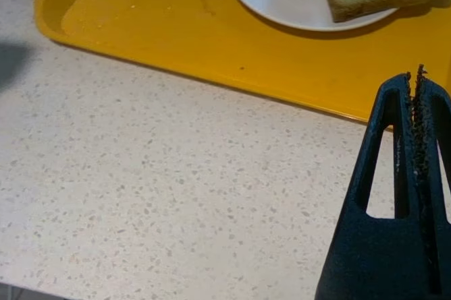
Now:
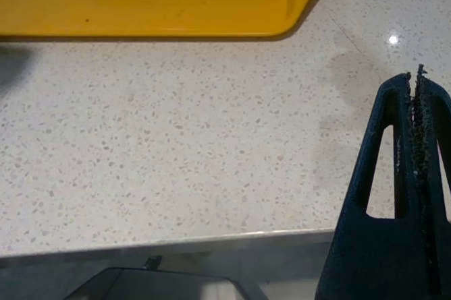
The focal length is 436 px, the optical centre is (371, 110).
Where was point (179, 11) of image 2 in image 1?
[331, 79]
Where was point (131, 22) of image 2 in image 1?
[283, 81]
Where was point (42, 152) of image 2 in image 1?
[171, 204]
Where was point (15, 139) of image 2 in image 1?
[150, 181]
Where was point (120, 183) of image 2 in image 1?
[236, 262]
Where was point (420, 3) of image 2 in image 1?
out of view
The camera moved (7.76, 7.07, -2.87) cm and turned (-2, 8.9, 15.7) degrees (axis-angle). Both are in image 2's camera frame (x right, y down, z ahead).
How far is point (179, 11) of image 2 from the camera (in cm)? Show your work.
Match in image 1: (331, 79)
Lens distortion: small
Corrected for the turn = (331, 79) rotated by (2, -8.9, -15.7) degrees = (252, 85)
Parallax in y = 85 - 11 = 74 px
Pixels from centre = 85 - 110 = -25 px
Depth = (focal length · move down - pixels from centre · move ahead) / parallax = (436 · 7.07 - (-25) · (-2.87)) / 74 = (3082.52 - 71.75) / 74 = 3010.77 / 74 = 40.7 cm
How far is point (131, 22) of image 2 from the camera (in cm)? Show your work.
Match in image 1: (283, 81)
Lens distortion: small
Corrected for the turn = (283, 81) rotated by (2, -8.9, -15.7) degrees = (203, 100)
Parallax in y = 100 - 22 = 78 px
Pixels from centre = 100 - 110 = -10 px
Depth = (focal length · move down - pixels from centre · move ahead) / parallax = (436 · 7.07 - (-10) · (-2.87)) / 78 = (3082.52 - 28.7) / 78 = 3053.82 / 78 = 39.2 cm
